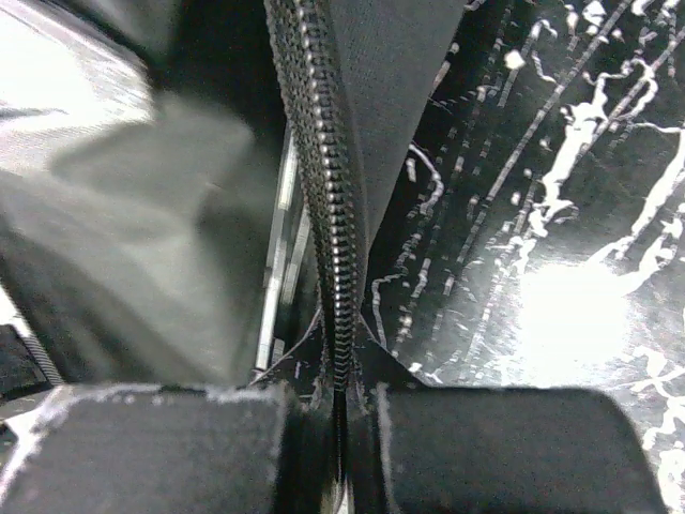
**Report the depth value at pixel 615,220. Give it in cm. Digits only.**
16.8

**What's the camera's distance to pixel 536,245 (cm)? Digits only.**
18.8

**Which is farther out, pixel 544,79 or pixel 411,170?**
pixel 411,170

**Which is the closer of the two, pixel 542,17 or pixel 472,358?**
pixel 542,17

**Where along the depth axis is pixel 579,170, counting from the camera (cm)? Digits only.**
17.0

